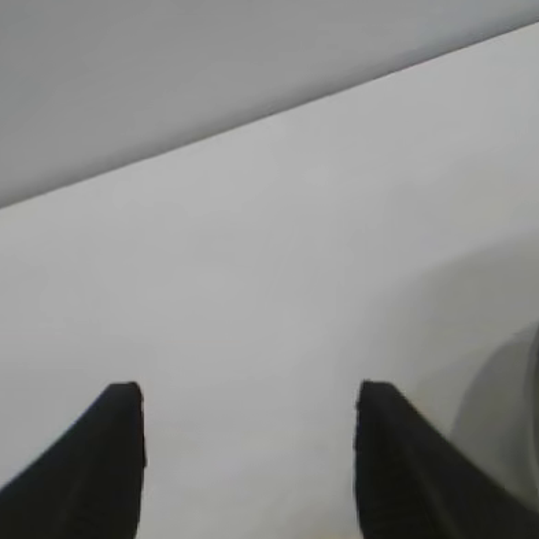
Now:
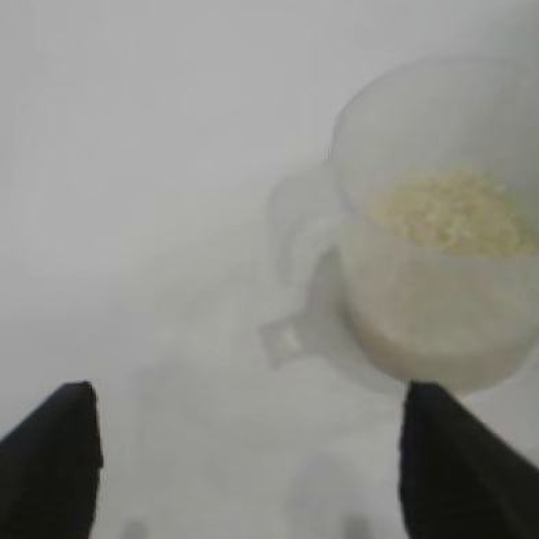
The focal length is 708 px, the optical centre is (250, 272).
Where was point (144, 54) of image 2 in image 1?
[72, 344]
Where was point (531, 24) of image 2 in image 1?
[406, 300]
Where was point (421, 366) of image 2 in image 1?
out of view
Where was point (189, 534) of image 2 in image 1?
out of view
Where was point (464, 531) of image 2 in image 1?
on the gripper
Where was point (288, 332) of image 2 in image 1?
out of view
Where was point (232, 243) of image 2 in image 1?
out of view
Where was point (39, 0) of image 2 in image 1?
out of view
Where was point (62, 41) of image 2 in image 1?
out of view
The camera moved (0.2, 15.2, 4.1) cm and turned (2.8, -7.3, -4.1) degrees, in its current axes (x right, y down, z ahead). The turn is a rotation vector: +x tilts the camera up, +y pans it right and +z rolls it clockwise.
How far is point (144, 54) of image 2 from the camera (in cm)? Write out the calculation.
In image 1: (72, 344)
Lens distortion: small
Without the rotation = (72, 344) rotated by (-2.8, 7.3, 4.1) degrees = (159, 368)
Shift in y = 368 - 54 = 314 px
Pixels from centre = 368 - 272 = 96 px
Depth = (focal length · move down - pixels from centre · move ahead) / shift = (708 · 15.2 - 96 · 4.1) / 314 = (10761.6 - 393.6) / 314 = 10368 / 314 = 33.0 cm
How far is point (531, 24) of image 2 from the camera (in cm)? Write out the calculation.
In image 1: (406, 300)
Lens distortion: small
Without the rotation = (406, 300) rotated by (-2.8, 7.3, 4.1) degrees = (501, 351)
Shift in y = 351 - 24 = 327 px
Pixels from centre = 351 - 272 = 79 px
Depth = (focal length · move down - pixels from centre · move ahead) / shift = (708 · 15.2 - 79 · 4.1) / 327 = (10761.6 - 323.9) / 327 = 10437.7 / 327 = 31.9 cm
